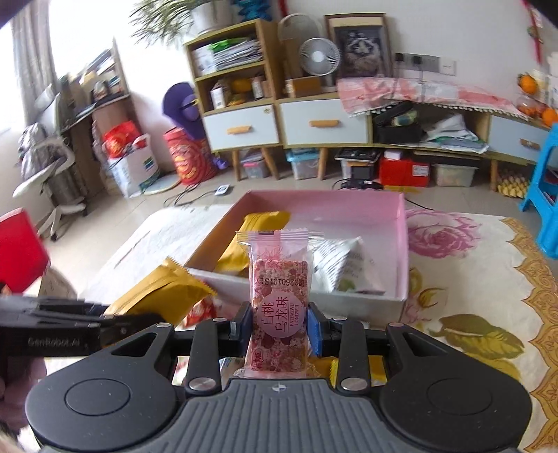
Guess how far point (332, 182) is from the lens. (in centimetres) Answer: about 118.7 cm
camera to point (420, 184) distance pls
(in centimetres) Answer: about 103.1 cm
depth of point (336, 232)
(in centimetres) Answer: about 37.0 cm
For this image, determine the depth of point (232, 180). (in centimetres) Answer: about 139.4 cm
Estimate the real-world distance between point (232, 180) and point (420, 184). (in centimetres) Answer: about 97.9 cm
